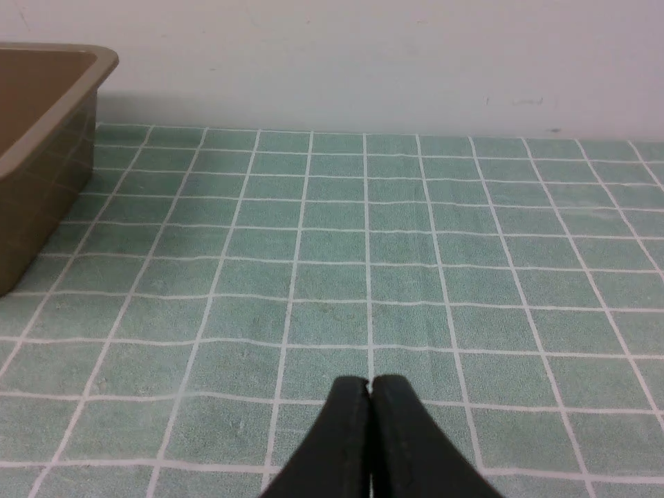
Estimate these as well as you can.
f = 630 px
What depth does the camera see the spot at column 130, row 185 at?
503 mm
Please determine how far apart the spot at column 72, row 470 and the spot at column 131, row 54 are.
389 mm
how far is the spot at column 541, row 342 from the spot at column 480, row 238 in real life
106 mm
Where along the depth axis is the spot at column 72, row 470, counting from the camera?
288 mm
Which is farther from the spot the photo was taken from, the spot at column 541, row 342 or the spot at column 131, row 54?
the spot at column 131, row 54
